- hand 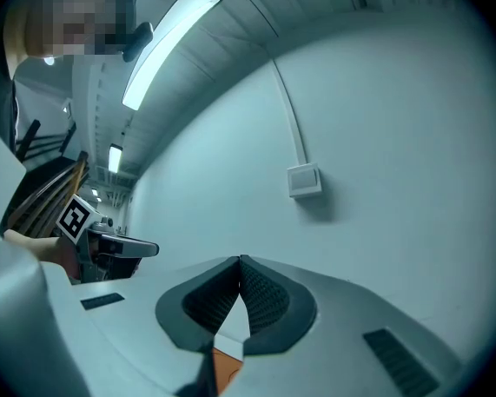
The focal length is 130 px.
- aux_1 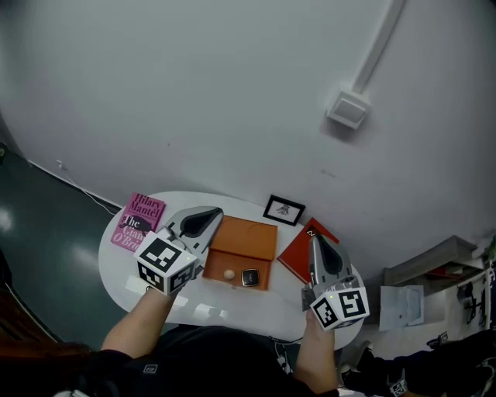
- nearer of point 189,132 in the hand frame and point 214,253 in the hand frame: point 214,253 in the hand frame
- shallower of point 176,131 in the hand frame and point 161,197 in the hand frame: point 161,197 in the hand frame
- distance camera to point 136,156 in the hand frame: 2077 mm
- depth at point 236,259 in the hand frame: 105 mm
